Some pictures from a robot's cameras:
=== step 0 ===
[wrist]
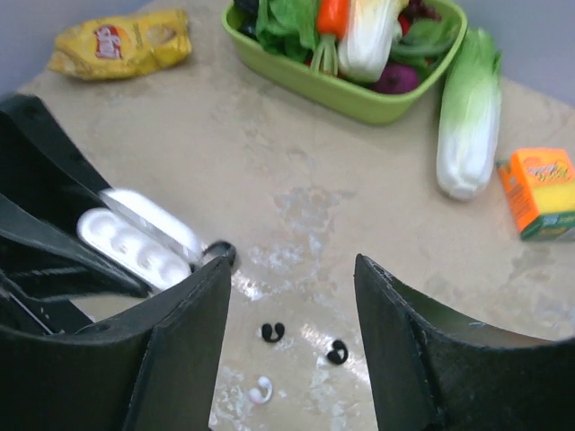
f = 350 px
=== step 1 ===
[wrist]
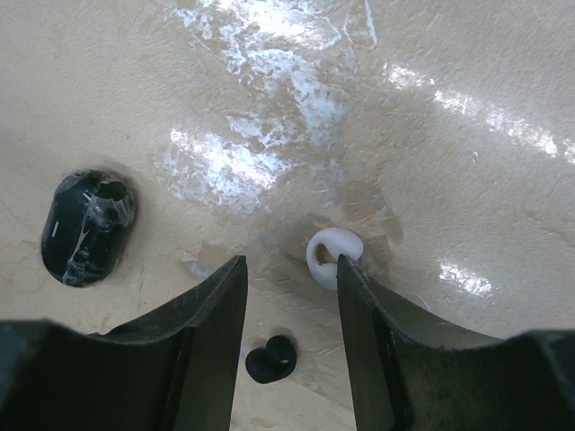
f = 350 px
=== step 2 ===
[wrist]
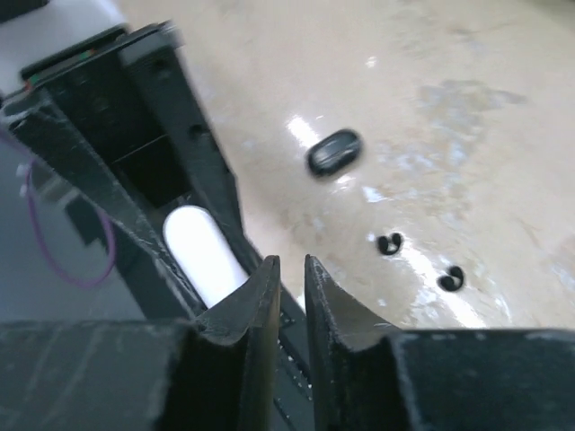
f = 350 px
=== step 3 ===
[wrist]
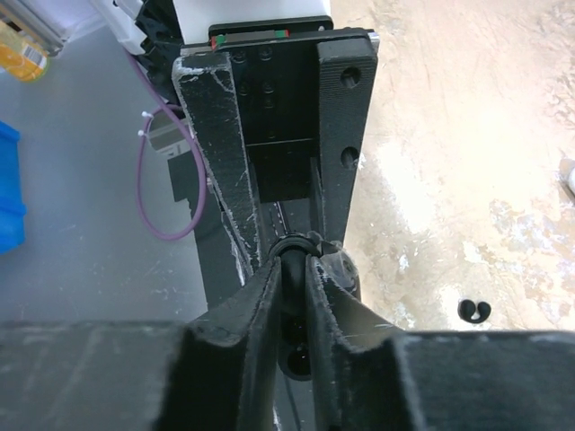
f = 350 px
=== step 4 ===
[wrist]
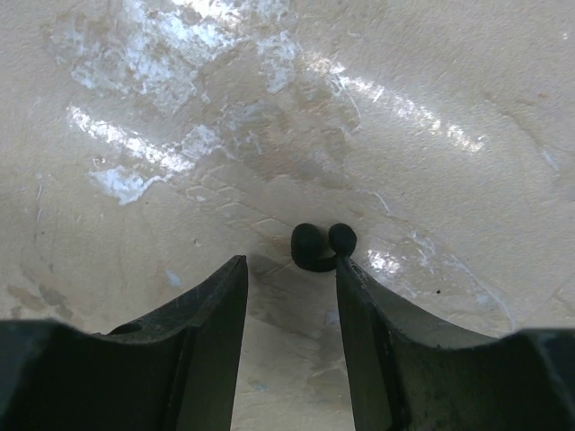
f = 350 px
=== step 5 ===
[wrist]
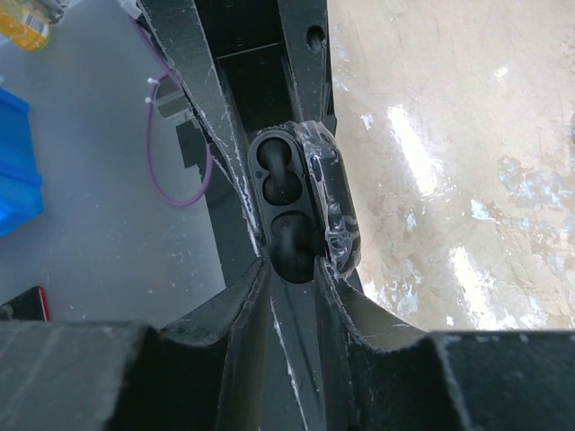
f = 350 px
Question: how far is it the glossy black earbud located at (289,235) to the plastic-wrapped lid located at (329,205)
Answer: 2.3 centimeters

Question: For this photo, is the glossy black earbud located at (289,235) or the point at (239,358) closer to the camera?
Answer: the point at (239,358)

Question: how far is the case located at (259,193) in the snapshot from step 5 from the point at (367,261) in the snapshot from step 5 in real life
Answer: 25.9 centimeters

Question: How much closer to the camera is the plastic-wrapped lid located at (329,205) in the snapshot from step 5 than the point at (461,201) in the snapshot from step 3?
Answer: 24.5 centimeters

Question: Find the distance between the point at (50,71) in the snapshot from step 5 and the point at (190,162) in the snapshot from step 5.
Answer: 33.2 centimeters

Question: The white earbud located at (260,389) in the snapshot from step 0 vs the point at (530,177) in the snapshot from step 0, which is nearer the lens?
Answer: the white earbud located at (260,389) in the snapshot from step 0

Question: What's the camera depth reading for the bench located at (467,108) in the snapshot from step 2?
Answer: 39.3 centimeters

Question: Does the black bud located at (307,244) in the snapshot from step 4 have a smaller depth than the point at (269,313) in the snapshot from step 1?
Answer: yes

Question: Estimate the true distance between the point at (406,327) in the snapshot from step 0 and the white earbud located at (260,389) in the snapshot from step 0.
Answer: 35.2 centimeters

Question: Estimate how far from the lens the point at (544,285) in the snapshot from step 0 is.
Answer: 44.3 centimeters

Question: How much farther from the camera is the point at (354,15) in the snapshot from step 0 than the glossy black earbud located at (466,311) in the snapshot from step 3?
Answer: 14.0 centimeters

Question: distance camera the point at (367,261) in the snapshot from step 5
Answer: 38.4 centimeters

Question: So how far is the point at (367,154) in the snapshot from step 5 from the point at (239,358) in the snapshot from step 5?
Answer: 36.2 centimeters

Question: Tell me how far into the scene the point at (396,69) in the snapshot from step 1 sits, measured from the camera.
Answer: 13.6 centimeters

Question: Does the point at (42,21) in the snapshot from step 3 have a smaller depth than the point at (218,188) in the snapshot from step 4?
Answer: no

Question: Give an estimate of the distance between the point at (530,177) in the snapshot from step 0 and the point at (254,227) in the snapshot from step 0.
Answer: 37.1 centimeters

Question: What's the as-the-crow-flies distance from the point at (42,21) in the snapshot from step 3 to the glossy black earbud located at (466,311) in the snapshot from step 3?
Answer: 76.1 centimeters

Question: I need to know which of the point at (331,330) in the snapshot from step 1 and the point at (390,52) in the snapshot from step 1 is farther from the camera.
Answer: the point at (331,330) in the snapshot from step 1

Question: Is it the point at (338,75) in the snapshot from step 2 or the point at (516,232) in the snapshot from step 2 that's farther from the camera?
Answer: the point at (338,75) in the snapshot from step 2

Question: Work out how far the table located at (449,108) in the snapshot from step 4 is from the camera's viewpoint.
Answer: 13.6 centimeters

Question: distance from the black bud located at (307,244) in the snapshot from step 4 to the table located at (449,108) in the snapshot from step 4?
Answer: 7.8 centimeters

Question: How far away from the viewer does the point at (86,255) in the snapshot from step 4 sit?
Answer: 15.9 centimeters

